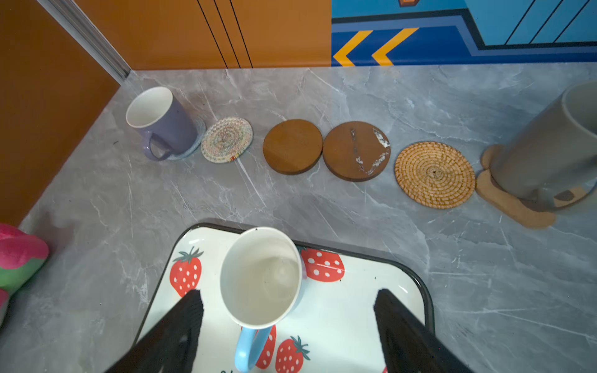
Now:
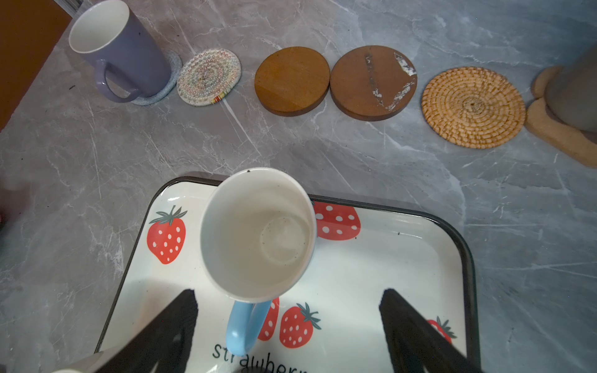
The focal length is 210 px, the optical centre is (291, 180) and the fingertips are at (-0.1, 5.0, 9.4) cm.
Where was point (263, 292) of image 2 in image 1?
[263, 321]
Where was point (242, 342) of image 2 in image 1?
[246, 363]
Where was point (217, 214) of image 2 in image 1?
[232, 262]
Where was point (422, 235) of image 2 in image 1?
[394, 280]
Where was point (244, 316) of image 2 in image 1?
[249, 340]
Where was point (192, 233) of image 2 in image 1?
[207, 271]
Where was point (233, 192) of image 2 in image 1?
[245, 245]
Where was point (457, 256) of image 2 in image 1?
[421, 299]
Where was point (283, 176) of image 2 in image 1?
[282, 234]
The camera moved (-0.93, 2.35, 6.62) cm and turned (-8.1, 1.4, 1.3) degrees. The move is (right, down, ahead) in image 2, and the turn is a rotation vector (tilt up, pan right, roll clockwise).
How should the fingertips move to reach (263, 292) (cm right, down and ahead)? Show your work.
Match in image 1: (263, 321)
Lens distortion: small, but non-square pixels can throw off triangulation
Depth by eye ≈ 13.6 cm
Right of the camera ≈ -1.8 cm
Down from the camera ≈ 6.8 cm
From the fingertips = (right, down, depth) − fingertips = (-1.8, 6.8, 13.6) − (-0.1, 5.0, 9.4) = (-1.7, 1.8, 4.2) cm
Would closing now pinch that exact spot? no
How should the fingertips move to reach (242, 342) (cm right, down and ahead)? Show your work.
Match in image 1: (246, 363)
Lens distortion: small, but non-square pixels can throw off triangulation
Depth by eye ≈ 13.3 cm
Right of the camera ≈ -3.1 cm
Down from the camera ≈ 9.6 cm
From the fingertips = (right, down, depth) − fingertips = (-3.1, 9.6, 13.3) − (-0.1, 5.0, 9.4) = (-3.0, 4.6, 3.9) cm
Would closing now pinch that exact spot? no
